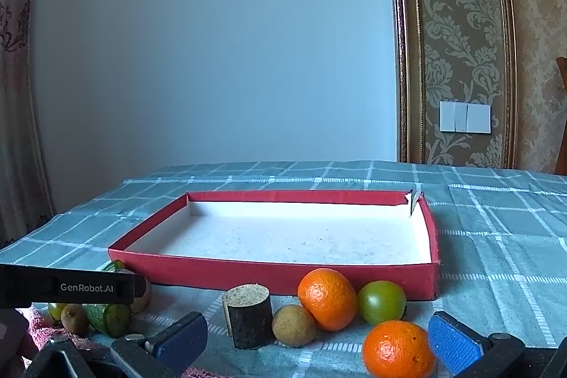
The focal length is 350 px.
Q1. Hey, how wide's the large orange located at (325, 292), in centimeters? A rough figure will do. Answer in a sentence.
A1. Side to side, the width of the large orange located at (325, 292) is about 4cm.

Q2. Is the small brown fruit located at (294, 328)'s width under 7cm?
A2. Yes.

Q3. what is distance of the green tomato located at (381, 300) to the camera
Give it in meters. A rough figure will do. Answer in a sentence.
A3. From the lens, the green tomato located at (381, 300) is about 0.23m away.

